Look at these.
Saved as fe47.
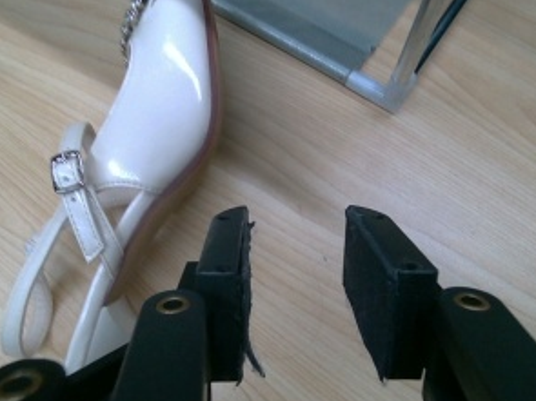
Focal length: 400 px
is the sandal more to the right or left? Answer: left
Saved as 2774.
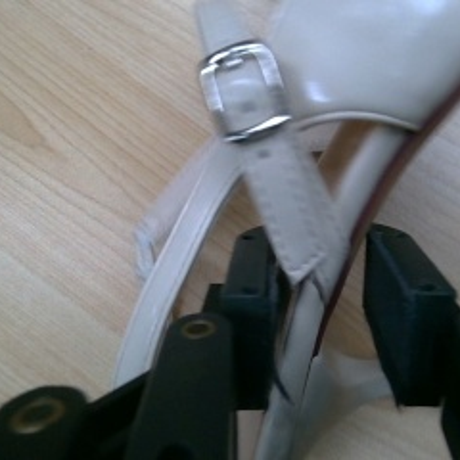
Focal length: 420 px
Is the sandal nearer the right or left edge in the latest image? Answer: right
